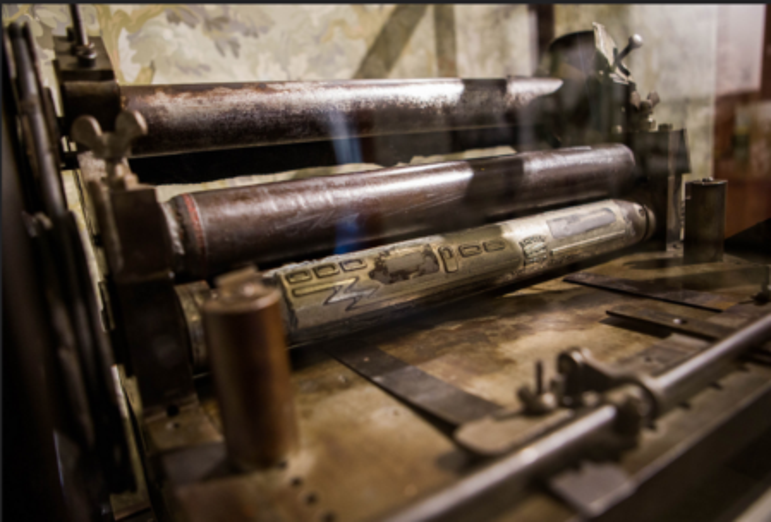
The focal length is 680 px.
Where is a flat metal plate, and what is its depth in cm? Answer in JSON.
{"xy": [414, 385], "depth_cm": 46.6}
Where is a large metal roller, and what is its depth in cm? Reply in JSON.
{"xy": [383, 206], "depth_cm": 58.1}
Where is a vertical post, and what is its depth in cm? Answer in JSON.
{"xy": [251, 370], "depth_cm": 36.7}
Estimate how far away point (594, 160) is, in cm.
73.4
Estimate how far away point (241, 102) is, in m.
0.59
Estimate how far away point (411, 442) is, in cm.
40.3
